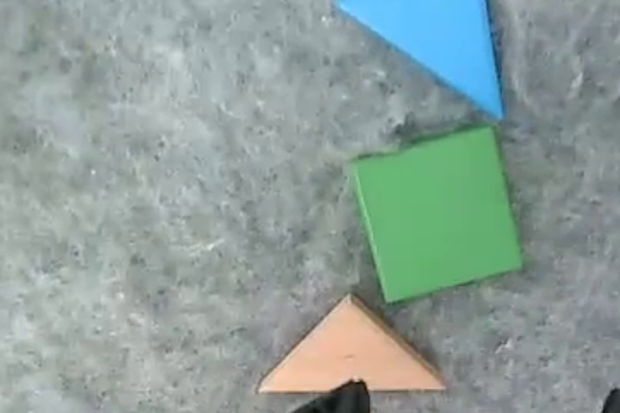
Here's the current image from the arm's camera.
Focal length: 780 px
**In which direction, left or right, would the green square need to slide to be horizontally centred in this wrist-camera image?**
Left

**I'm curious, is the green square narrower than 0.7 inches?**
No

**Which way should someone move the blue triangle seen at (435, 26) so it appears centred left-to-right in the photo, with the camera unchanged?**
Left

**Relative to the photo, should the tan triangle seen at (355, 355) be pushed down or up so it arrives at the blue triangle seen at (435, 26)?**
Up

